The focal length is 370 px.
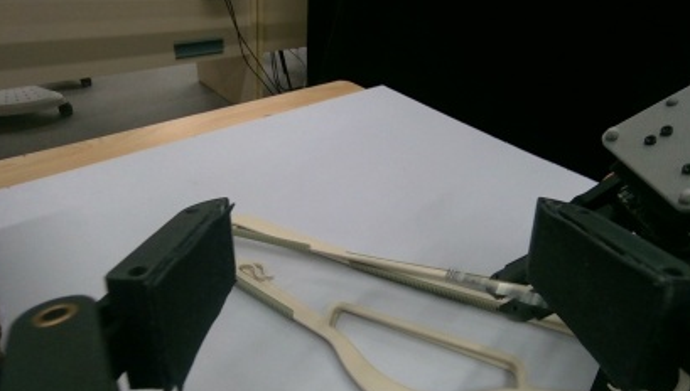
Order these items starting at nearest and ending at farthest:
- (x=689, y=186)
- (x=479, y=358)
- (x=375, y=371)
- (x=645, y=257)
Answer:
(x=645, y=257)
(x=689, y=186)
(x=375, y=371)
(x=479, y=358)

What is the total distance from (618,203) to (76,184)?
477 mm

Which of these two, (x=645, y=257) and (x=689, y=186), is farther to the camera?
(x=689, y=186)

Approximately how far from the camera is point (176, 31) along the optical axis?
54.12 inches

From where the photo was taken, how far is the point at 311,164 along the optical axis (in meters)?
0.473

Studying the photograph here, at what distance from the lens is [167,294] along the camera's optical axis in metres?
0.065

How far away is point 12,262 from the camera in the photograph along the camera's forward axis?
298mm

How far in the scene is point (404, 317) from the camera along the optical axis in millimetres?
306

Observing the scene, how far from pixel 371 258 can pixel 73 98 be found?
199.4cm

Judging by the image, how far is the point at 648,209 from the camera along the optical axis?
0.200 m

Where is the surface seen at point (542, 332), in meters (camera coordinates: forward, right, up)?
(0.311, 0.168, -0.117)

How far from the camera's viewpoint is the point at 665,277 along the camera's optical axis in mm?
60

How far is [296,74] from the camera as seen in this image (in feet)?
6.531

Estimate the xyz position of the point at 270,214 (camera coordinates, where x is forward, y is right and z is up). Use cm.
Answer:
(38.7, -7.9, -2.0)

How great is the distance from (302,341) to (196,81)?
2.107 metres

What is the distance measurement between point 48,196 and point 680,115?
1.636 ft

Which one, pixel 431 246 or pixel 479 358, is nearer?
pixel 479 358
